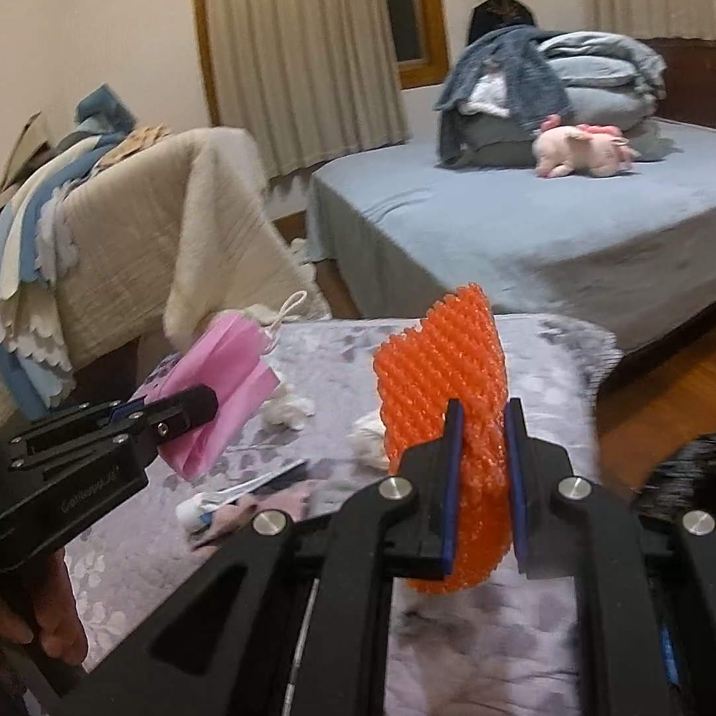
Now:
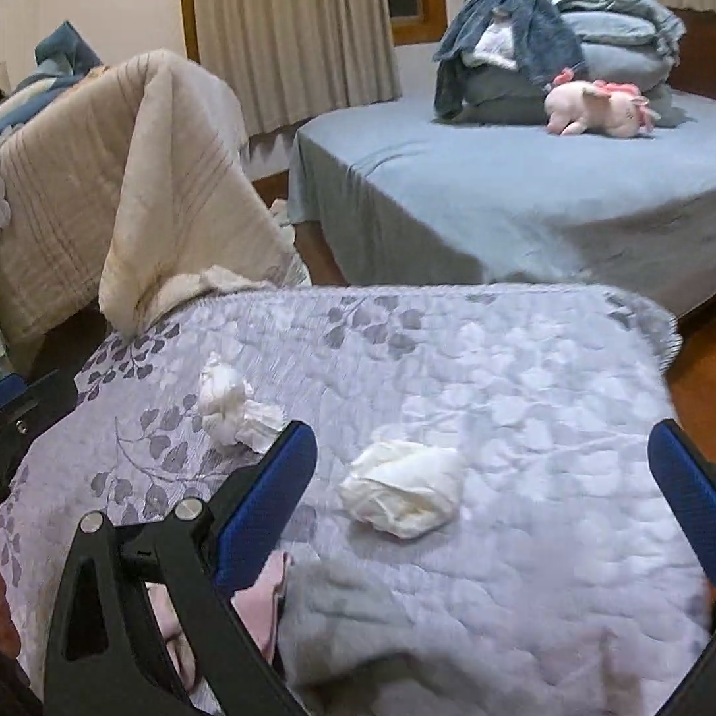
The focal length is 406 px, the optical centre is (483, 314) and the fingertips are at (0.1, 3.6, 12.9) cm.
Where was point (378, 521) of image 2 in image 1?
[369, 457]
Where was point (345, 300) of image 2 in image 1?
[357, 329]
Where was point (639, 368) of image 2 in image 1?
[555, 371]
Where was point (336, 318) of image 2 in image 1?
[350, 342]
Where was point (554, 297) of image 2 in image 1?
[505, 322]
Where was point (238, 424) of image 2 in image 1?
[283, 408]
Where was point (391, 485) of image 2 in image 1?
[378, 432]
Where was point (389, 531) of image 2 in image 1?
[376, 466]
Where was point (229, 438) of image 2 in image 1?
[276, 418]
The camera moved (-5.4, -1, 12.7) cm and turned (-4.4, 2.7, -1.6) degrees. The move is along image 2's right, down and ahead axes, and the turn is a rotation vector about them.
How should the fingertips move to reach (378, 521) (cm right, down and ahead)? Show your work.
Match in image 1: (369, 457)
Lens distortion: too large to triangulate
Depth ≈ 16.5 cm
Right of the camera ≈ -4.9 cm
Down from the camera ≈ 9.6 cm
From the fingertips = (right, down, depth) - fingertips = (-4.9, 9.6, 16.5) - (0.1, 3.6, 12.9) = (-5.0, 6.0, 3.6) cm
Between the fingers? no
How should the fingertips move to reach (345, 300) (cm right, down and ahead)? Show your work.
Match in image 1: (357, 329)
Lens distortion: small
Without the rotation = (357, 329) rotated by (4.4, -2.7, 1.6) degrees = (336, 294)
Parallax in x = 336 - 345 = -9 px, too small to triangulate
Depth ≈ 33.9 cm
Right of the camera ≈ -12.0 cm
Down from the camera ≈ -1.1 cm
From the fingertips = (right, down, depth) - fingertips = (-12.0, -1.1, 33.9) - (0.1, 3.6, 12.9) = (-12.1, -4.7, 21.0) cm
Between the fingers? no
